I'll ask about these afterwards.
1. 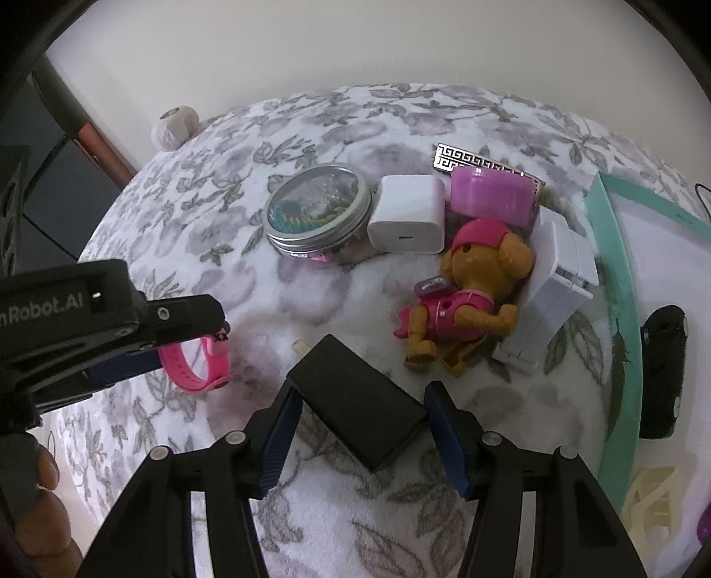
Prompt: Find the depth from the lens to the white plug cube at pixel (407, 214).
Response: around 14 centimetres

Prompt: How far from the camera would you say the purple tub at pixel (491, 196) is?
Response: around 12 centimetres

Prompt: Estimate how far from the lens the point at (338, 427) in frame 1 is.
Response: around 9 centimetres

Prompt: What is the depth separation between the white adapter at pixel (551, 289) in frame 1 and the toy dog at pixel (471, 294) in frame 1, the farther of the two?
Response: around 3 centimetres

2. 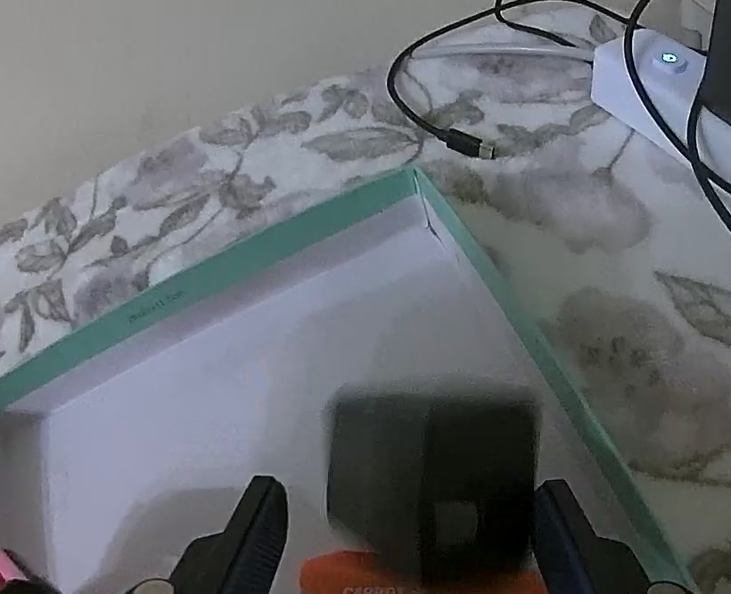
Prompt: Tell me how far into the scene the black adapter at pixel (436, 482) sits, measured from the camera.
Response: around 11 centimetres

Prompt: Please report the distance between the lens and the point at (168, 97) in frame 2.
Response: around 35 centimetres

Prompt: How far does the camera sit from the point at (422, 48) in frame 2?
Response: around 32 centimetres

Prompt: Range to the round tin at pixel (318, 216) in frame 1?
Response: around 15 centimetres

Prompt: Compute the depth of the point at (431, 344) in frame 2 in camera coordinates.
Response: around 19 centimetres

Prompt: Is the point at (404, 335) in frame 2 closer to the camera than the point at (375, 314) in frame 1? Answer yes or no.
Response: no

